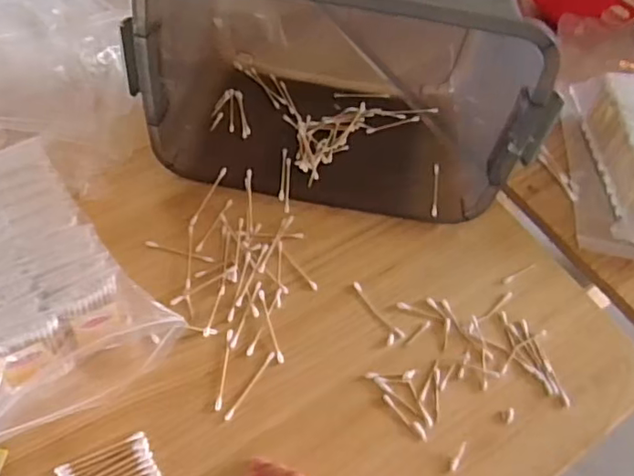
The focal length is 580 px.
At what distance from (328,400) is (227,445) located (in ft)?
0.316

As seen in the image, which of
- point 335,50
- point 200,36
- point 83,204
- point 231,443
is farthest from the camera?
point 335,50

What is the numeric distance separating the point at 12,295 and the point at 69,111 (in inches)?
9.06

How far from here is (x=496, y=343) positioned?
0.586 metres

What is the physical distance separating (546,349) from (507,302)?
0.184 feet

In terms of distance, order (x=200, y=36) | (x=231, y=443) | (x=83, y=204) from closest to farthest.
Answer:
(x=231, y=443)
(x=83, y=204)
(x=200, y=36)

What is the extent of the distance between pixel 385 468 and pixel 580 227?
402mm

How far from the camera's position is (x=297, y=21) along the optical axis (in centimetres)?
79.7

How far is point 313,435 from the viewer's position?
1.716 ft

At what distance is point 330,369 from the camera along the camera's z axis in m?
0.556

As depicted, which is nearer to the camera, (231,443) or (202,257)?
(231,443)

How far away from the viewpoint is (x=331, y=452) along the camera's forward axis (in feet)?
1.702

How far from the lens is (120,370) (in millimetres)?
532

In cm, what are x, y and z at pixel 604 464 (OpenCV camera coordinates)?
(50.2, 38.9, 107.9)

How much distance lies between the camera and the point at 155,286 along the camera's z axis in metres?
0.569

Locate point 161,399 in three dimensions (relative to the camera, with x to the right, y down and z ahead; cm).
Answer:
(-13.8, 13.9, 52.5)

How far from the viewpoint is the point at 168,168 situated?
0.626 meters

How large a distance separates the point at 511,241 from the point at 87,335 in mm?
447

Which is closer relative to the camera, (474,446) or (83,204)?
(474,446)

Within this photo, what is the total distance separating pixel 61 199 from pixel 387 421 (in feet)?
1.171

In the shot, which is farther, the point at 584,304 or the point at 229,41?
the point at 229,41

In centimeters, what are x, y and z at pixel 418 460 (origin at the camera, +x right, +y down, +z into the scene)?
(8.6, 18.9, 52.8)

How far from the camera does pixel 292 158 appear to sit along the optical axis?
650mm
